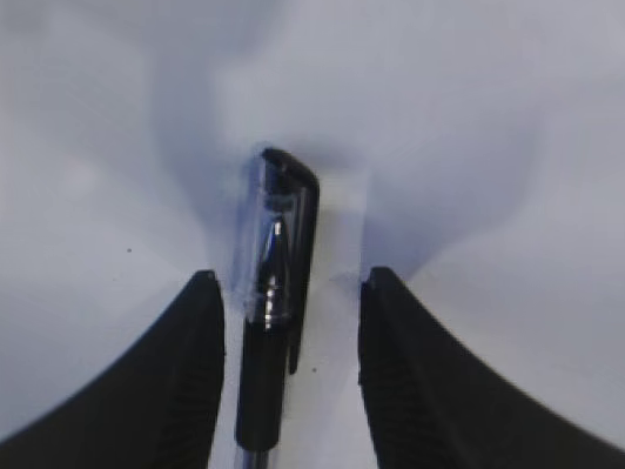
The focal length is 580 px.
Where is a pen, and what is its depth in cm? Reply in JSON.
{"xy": [289, 187], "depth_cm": 12.0}
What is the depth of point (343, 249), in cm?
12.8
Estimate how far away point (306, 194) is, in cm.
12.1
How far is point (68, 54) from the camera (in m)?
0.127
